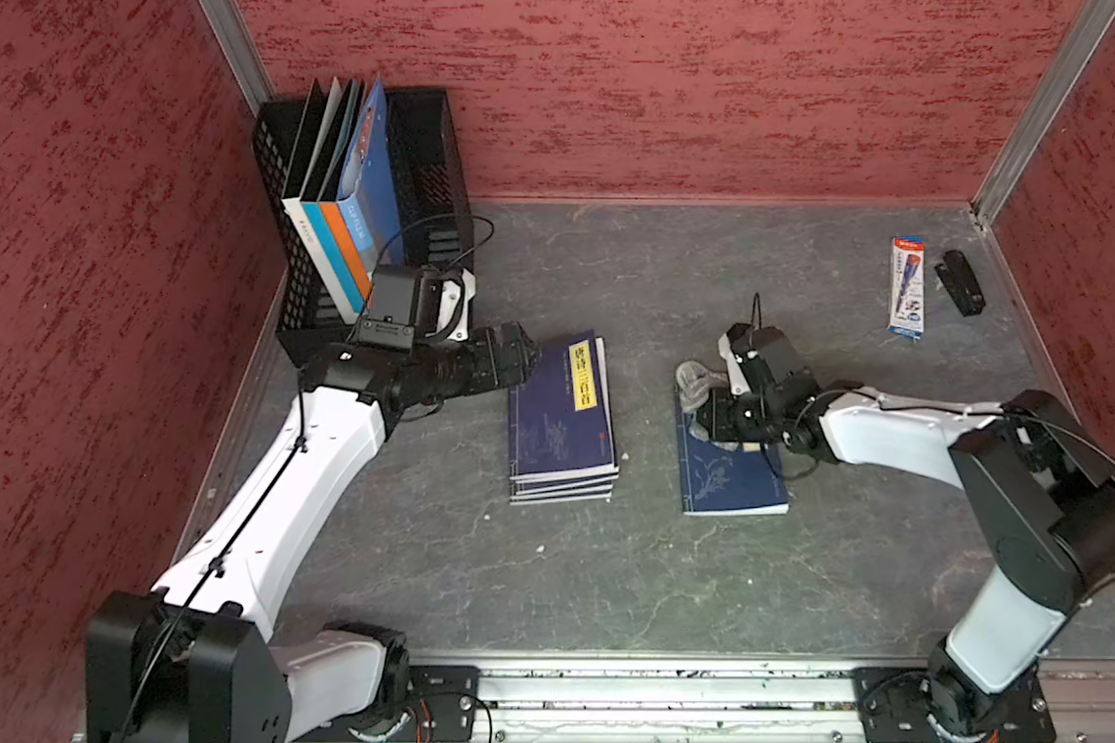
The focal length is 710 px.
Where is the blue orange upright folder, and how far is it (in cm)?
(371, 193), 83.6 cm
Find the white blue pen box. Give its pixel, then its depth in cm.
(906, 252), 115.6 cm
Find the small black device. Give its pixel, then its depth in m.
(954, 272), 1.097 m
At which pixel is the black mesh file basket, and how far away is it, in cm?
(438, 202), 115.8 cm
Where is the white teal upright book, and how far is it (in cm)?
(304, 202), 80.3 cm
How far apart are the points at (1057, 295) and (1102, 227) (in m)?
0.141
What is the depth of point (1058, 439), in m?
0.508
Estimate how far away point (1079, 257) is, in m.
1.035
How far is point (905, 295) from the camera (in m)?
1.099
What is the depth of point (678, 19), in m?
0.987
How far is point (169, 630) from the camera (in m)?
0.428
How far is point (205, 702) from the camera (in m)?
0.394
